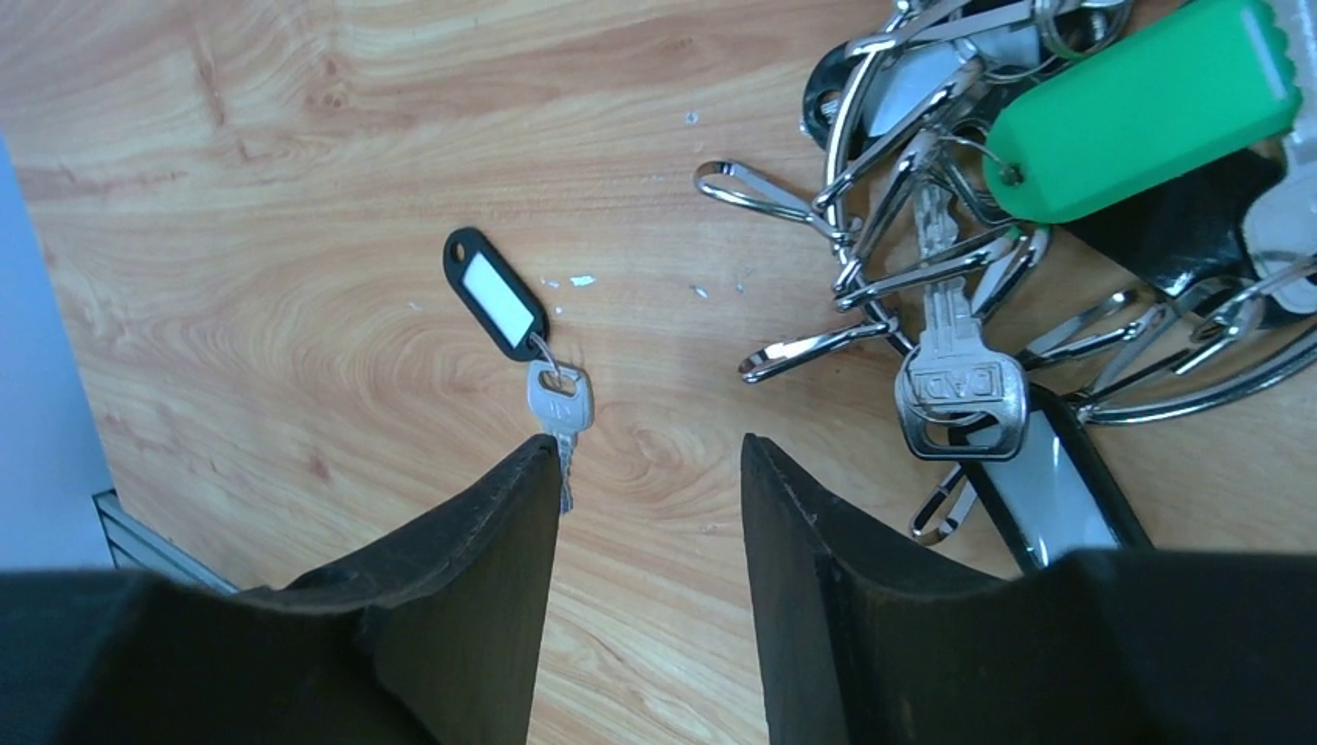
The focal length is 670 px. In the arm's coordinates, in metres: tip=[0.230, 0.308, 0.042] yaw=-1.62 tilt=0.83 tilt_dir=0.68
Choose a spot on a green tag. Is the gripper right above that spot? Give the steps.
Green tag: pixel (1143, 109)
Where the gripper would land: (698, 410)
Error right in the picture ≈ 0.084 m
Error up in the picture ≈ 0.067 m
Picture right, in the arm's axes = (cos(yaw), sin(yaw)) = (cos(-1.62), sin(-1.62)) = (-0.049, -0.999)
Picture up, in the arm's axes = (-sin(yaw), cos(yaw)) = (0.999, -0.049)
Move = error right × picture right + error up × picture up = 0.084 × (-0.049, -0.999) + 0.067 × (0.999, -0.049) = (0.063, -0.087) m
Target = tip + move = (0.230, 0.308) + (0.063, -0.087) = (0.293, 0.221) m
Distance to move = √(0.063² + (-0.087)²) = 0.107 m
Lined up (within 0.02 m)? 0.107 ≥ 0.02, so no
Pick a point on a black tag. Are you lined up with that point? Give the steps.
Black tag: pixel (494, 297)
Where the gripper would land: (698, 410)
Error right in the picture ≈ -0.070 m
Error up in the picture ≈ 0.024 m
Picture right, in the arm's axes = (cos(yaw), sin(yaw)) = (cos(-1.62), sin(-1.62)) = (-0.049, -0.999)
Picture up, in the arm's axes = (-sin(yaw), cos(yaw)) = (0.999, -0.049)
Move = error right × picture right + error up × picture up = -0.070 × (-0.049, -0.999) + 0.024 × (0.999, -0.049) = (0.027, 0.069) m
Target = tip + move = (0.230, 0.308) + (0.027, 0.069) = (0.257, 0.377) m
Distance to move = √(0.027² + 0.069²) = 0.074 m
Lined up (within 0.02 m)? 0.074 ≥ 0.02, so no
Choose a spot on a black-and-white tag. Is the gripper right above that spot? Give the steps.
Black-and-white tag: pixel (1049, 494)
Where the gripper would land: (698, 410)
Error right in the picture ≈ 0.080 m
Error up in the picture ≈ 0.004 m
Picture right, in the arm's axes = (cos(yaw), sin(yaw)) = (cos(-1.62), sin(-1.62)) = (-0.049, -0.999)
Picture up, in the arm's axes = (-sin(yaw), cos(yaw)) = (0.999, -0.049)
Move = error right × picture right + error up × picture up = 0.080 × (-0.049, -0.999) + 0.004 × (0.999, -0.049) = (0.000, -0.080) m
Target = tip + move = (0.230, 0.308) + (0.000, -0.080) = (0.230, 0.228) m
Distance to move = √(0.000² + (-0.080)²) = 0.080 m
Lined up (within 0.02 m)? 0.080 ≥ 0.02, so no
